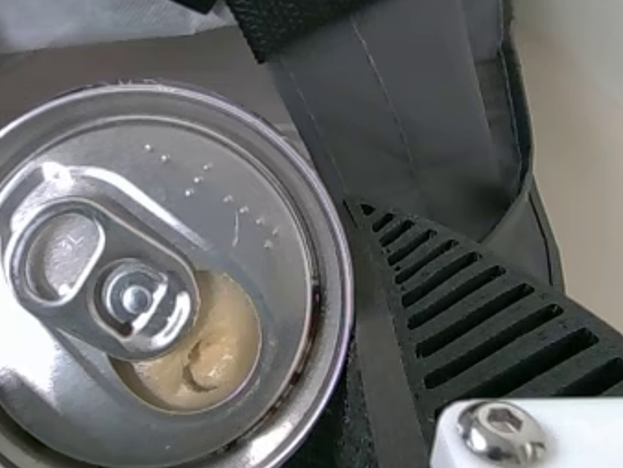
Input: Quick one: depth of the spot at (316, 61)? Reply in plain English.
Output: The spot at (316, 61) is at a depth of 18.8 centimetres.
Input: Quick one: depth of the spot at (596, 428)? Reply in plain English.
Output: The spot at (596, 428) is at a depth of 7.0 centimetres.
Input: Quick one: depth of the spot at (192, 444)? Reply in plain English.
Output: The spot at (192, 444) is at a depth of 9.1 centimetres.
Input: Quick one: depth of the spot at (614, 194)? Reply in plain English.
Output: The spot at (614, 194) is at a depth of 46.1 centimetres.
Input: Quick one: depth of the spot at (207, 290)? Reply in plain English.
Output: The spot at (207, 290) is at a depth of 9.2 centimetres.
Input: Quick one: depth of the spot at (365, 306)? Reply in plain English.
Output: The spot at (365, 306) is at a depth of 9.5 centimetres.
